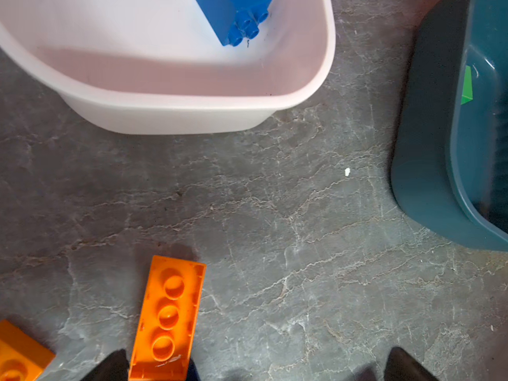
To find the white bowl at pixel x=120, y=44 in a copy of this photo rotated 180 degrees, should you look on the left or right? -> Right.
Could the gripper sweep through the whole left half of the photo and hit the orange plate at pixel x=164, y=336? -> Yes.
